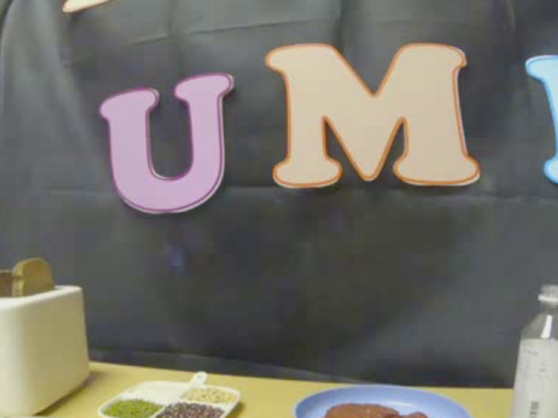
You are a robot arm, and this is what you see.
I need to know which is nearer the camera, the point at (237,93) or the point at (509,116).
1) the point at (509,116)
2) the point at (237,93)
1
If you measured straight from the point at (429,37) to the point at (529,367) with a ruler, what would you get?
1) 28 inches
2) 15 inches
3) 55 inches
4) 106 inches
1
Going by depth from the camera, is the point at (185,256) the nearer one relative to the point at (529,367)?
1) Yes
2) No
2
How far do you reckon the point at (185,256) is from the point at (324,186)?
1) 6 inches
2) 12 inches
2
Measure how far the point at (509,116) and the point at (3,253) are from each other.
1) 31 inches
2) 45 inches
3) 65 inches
2
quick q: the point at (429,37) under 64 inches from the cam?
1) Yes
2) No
1
